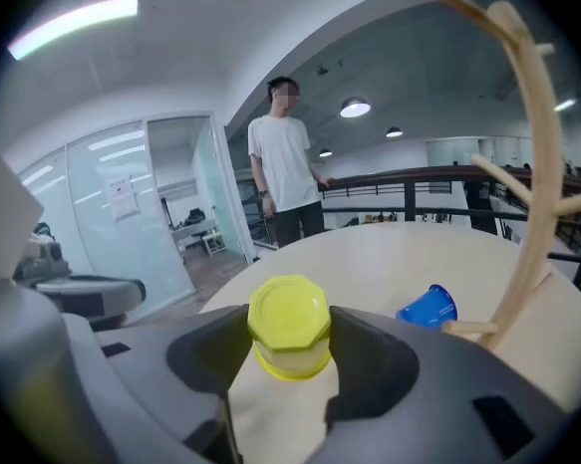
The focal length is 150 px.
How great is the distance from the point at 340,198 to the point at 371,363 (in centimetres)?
642.5

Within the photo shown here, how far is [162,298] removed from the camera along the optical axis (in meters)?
1.491

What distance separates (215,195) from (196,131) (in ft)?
3.673

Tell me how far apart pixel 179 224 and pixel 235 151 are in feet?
9.221

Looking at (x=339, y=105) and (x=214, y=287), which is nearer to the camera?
(x=214, y=287)

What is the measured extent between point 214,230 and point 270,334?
383.2 cm

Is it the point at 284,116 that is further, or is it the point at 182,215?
the point at 182,215

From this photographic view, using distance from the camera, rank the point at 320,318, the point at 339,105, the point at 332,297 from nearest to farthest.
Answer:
1. the point at 320,318
2. the point at 332,297
3. the point at 339,105

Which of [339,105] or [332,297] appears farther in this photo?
[339,105]

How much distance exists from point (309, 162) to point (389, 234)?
792 millimetres

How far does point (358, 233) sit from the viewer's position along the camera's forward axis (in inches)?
23.86

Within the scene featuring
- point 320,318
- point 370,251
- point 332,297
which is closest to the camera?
point 320,318

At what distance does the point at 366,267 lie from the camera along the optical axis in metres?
0.378

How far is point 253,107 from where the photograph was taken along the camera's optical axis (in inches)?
60.04

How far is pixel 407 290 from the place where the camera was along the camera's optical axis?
0.850 feet

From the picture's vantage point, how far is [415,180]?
0.665 metres

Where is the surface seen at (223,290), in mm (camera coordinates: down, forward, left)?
(177, 422, 203)

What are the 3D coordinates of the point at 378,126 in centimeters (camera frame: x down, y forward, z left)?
(-346.4, 393.2, -285.9)

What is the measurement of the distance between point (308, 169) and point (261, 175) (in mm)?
338

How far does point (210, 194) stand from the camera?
100.39 inches

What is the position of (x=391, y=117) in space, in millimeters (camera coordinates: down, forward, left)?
(-3572, 3495, -3116)

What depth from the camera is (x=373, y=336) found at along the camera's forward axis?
0.210 feet

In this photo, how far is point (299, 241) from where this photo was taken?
2.189 ft
